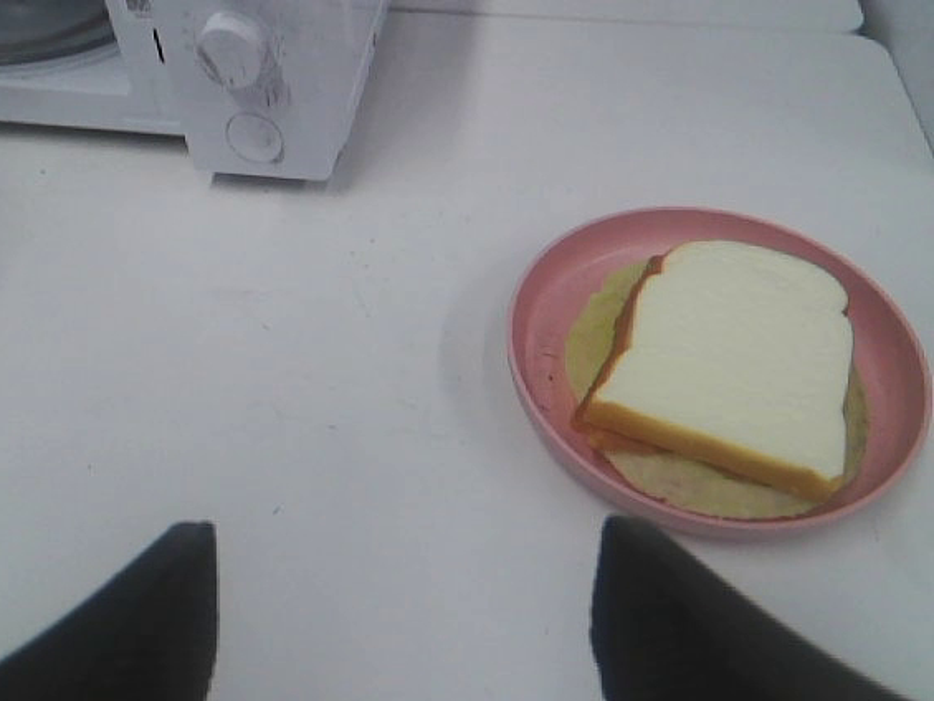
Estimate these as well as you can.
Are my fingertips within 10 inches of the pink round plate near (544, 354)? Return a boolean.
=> False
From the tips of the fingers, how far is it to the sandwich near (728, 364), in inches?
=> 12.5
